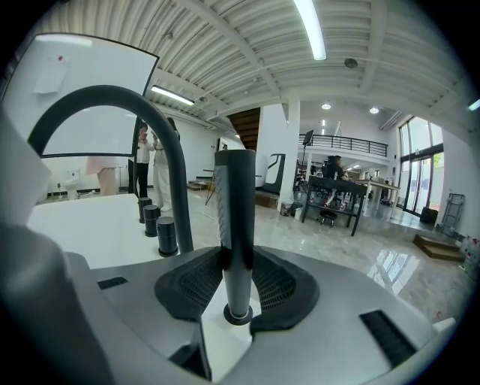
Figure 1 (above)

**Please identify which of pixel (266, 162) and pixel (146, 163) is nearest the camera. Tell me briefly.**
Pixel (146, 163), by the look of it.

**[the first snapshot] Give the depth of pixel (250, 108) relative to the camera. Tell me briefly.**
287 cm, roughly.

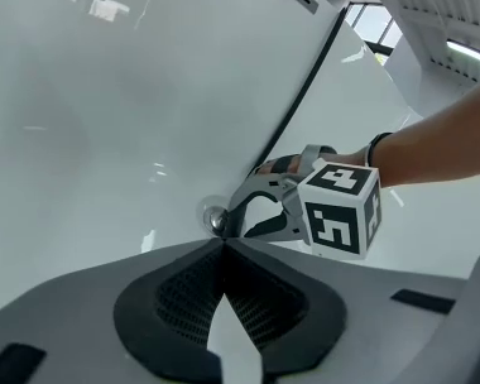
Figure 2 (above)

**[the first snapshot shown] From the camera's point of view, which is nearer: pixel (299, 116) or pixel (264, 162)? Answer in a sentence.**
Pixel (299, 116) is closest.

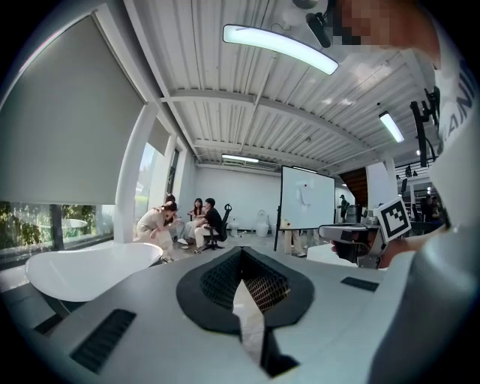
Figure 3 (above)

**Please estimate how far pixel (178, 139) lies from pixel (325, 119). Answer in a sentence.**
My estimate is 340 cm.

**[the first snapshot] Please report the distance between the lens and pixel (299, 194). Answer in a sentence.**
I'd say 240 cm.

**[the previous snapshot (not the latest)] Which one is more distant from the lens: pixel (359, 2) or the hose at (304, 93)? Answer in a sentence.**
The farther one is pixel (359, 2).

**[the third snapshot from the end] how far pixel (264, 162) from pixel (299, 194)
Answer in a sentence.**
That's roughly 133 cm.

